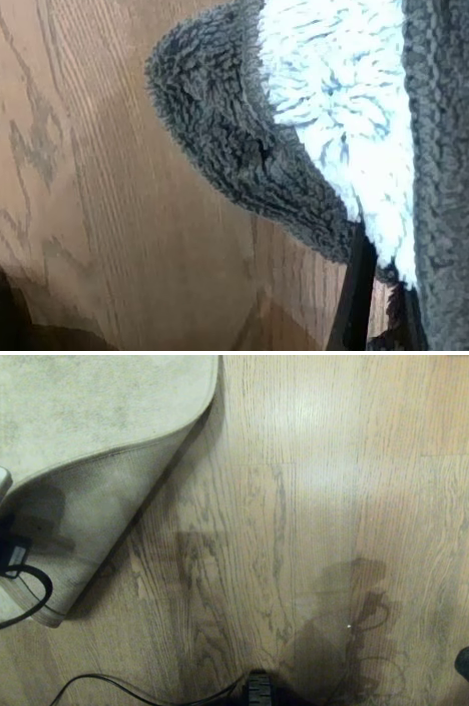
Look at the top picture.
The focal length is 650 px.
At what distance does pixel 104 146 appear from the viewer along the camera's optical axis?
505 millimetres

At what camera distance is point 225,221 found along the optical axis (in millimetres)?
505

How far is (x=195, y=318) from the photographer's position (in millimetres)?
544

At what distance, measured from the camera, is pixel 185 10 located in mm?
451

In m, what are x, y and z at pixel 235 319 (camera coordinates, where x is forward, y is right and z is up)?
(0.535, 0.003, -0.117)

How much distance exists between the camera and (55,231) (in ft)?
1.781

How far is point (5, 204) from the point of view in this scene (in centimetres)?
54.3

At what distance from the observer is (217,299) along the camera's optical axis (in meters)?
0.531

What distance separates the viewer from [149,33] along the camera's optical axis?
1.520 ft

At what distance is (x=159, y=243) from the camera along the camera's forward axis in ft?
1.722

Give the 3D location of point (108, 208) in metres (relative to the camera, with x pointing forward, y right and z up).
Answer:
(0.524, -0.091, -0.026)

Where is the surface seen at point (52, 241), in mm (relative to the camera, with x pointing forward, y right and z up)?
(547, -136, -52)
